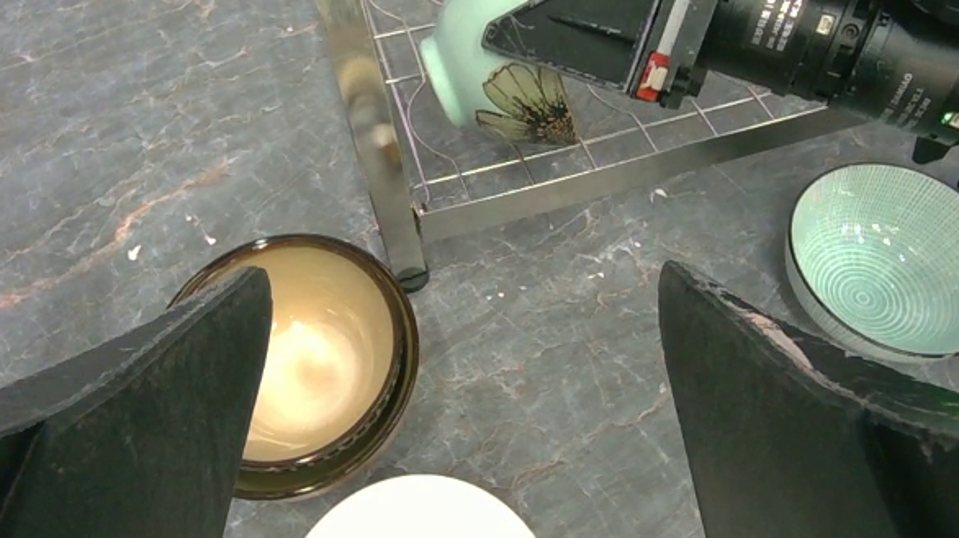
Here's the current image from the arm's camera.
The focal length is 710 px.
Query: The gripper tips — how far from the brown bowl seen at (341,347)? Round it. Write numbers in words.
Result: Twenty-four centimetres.
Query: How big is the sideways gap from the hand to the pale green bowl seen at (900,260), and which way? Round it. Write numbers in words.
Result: Right: twenty-five centimetres.
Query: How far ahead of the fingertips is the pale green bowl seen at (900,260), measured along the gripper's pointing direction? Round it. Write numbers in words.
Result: Fourteen centimetres.
